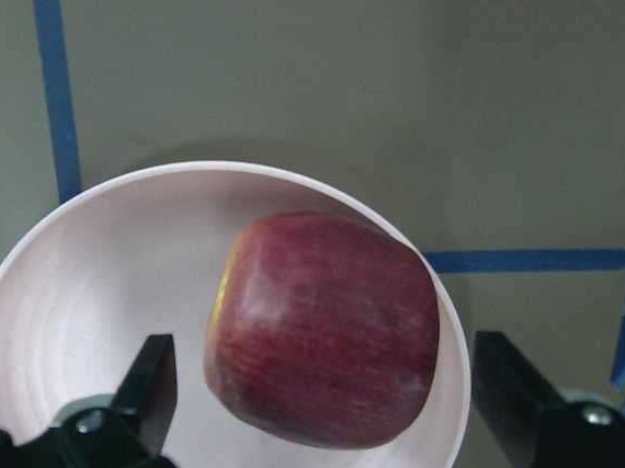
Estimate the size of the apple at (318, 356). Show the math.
Real size ~ 7.0 cm
Edge pixels: (297, 442), (352, 221)
Size in pixels = sqrt((352 - 297)**2 + (442 - 221)**2) = 228 px
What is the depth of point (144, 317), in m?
0.22
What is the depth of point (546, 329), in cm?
22.6
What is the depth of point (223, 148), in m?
0.20
